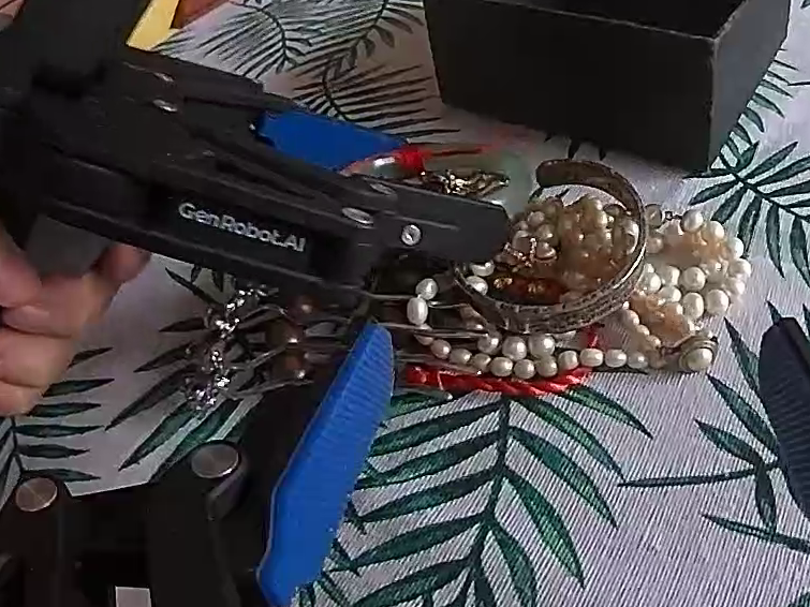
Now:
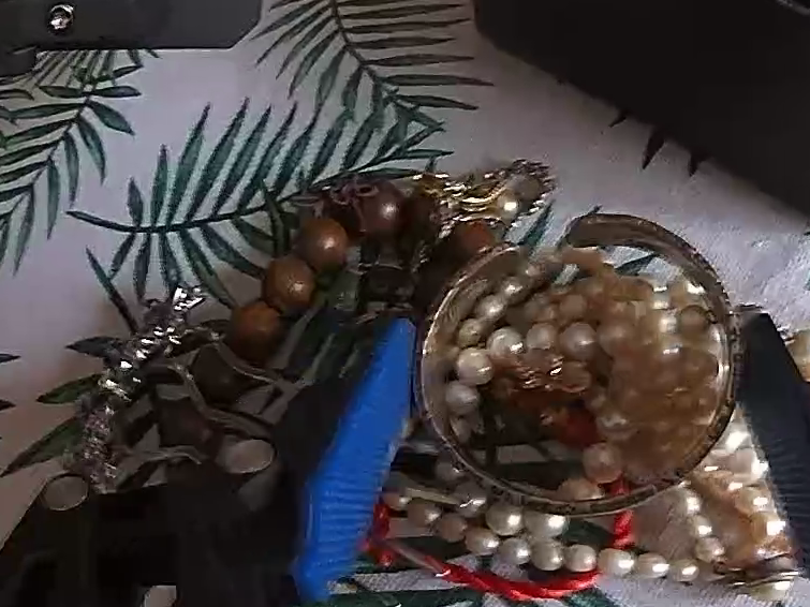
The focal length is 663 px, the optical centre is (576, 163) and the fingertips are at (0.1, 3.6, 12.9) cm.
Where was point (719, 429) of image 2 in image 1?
[639, 262]
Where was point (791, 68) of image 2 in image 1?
[642, 67]
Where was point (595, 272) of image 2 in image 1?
[550, 203]
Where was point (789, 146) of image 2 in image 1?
[654, 119]
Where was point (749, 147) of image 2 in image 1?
[635, 132]
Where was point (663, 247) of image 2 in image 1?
[590, 180]
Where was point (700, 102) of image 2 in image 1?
[597, 107]
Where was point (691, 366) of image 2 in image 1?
[614, 232]
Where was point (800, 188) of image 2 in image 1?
[670, 145]
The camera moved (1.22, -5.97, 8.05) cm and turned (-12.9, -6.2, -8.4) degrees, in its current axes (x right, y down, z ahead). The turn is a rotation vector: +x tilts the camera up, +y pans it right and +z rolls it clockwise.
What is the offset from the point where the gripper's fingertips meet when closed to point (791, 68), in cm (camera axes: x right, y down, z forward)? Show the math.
In image 1: (642, 67)
Lens distortion: small
Corrected for the turn = (642, 67) rotated by (12.9, 6.2, 8.4) degrees = (748, -79)
Parallax in y = -79 − 68 = -147 px
Pixels from centre = -79 − 163 = -242 px
Depth = (focal length × move down − pixels from centre × move ahead) / parallax = (663 × (-5.97) − (-242) × 8.05) / (-147) = (-3958.11 − (-1948.1)) / (-147) = -2010.01 / (-147) = 13.7 cm
Right of the camera ≈ 4.7 cm
Down from the camera ≈ -2.1 cm
From the fingertips = (right, down, depth) − fingertips = (4.7, -2.1, 13.7) − (0.1, 3.6, 12.9) = (4.6, -5.7, 0.8) cm
Would the fingertips close on that exact spot? no
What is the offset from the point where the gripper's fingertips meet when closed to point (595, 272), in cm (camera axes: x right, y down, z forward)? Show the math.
In image 1: (550, 203)
Lens distortion: small
Corrected for the turn = (550, 203) rotated by (12.9, 6.2, 8.4) degrees = (627, 54)
Parallax in y = 54 − 272 = -218 px
Pixels from centre = 54 − 163 = -109 px
Depth = (focal length × move down − pixels from centre × move ahead) / parallax = (663 × (-5.97) − (-109) × 8.05) / (-218) = (-3958.11 − (-877.45)) / (-218) = -3080.66 / (-218) = 14.1 cm
Right of the camera = (x − centre x) × depth / focal length = (595 − 576) × 14.1 / 663 = 0.4 cm
Down from the camera = (y − centre y) × depth / focal length = (272 − 163) × 14.1 / 663 = 2.3 cm
From the fingertips = (right, down, depth) − fingertips = (0.4, 2.3, 14.1) − (0.1, 3.6, 12.9) = (0.3, -1.3, 1.2) cm
Would the fingertips close on that exact spot? maybe
